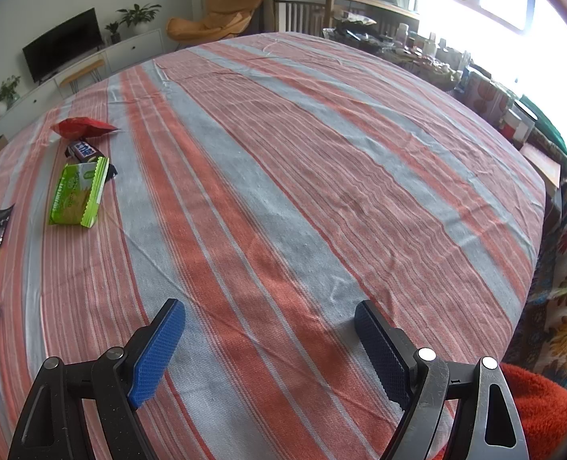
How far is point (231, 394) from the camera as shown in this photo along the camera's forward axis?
94 millimetres

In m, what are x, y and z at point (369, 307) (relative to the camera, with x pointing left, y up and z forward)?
(-0.039, -0.035, 0.103)

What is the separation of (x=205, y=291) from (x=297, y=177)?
0.10 metres

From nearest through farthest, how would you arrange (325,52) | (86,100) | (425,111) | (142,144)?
(142,144) < (425,111) < (86,100) < (325,52)

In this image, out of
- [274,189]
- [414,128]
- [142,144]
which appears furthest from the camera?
[414,128]

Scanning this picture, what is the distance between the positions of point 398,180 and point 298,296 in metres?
0.12

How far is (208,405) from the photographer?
89mm

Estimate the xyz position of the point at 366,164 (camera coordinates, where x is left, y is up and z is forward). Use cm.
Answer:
(-6.7, 5.3, 18.7)

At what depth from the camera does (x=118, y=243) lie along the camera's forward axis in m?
0.14

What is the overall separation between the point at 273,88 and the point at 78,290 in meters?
0.29

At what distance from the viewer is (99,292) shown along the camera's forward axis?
116 millimetres

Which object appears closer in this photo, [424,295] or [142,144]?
[424,295]

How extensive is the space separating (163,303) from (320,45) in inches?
22.52

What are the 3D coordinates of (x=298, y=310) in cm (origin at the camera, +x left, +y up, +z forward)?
(-0.8, -4.0, 11.9)

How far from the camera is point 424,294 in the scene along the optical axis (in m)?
0.12

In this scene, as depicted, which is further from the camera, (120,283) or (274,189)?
(274,189)

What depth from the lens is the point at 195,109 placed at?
23.3 centimetres

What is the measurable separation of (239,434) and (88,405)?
0.284 feet

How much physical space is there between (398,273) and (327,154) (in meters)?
0.11

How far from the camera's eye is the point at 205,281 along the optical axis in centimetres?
12.6

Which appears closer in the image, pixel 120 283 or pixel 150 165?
pixel 120 283

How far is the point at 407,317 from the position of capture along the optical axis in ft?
0.39

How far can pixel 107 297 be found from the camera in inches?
4.51
